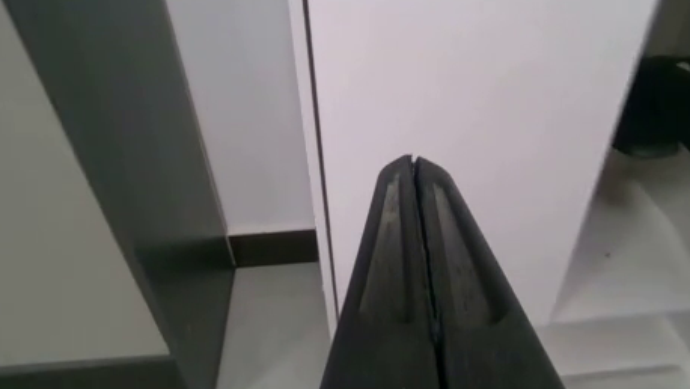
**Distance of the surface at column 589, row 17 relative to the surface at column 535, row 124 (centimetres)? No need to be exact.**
~9 cm

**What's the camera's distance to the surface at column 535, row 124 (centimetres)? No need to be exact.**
~39 cm

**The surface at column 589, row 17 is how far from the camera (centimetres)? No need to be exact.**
~33 cm

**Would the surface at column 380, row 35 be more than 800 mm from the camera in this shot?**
No

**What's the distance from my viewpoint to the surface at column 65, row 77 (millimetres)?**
~365 mm

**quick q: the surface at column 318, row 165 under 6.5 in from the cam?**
No

